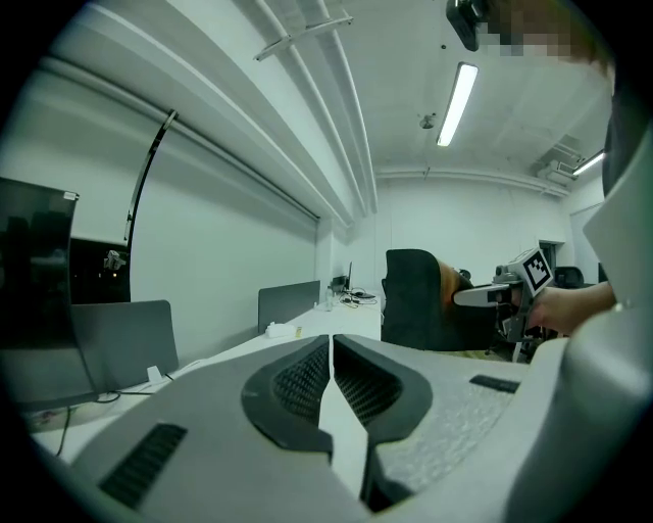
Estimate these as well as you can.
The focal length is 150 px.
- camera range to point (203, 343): 2.1 feet
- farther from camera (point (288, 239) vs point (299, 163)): point (288, 239)
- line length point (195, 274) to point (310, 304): 2.9 feet
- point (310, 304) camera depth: 4.3 feet
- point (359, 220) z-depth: 9.3 feet
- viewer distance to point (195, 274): 2.1 feet
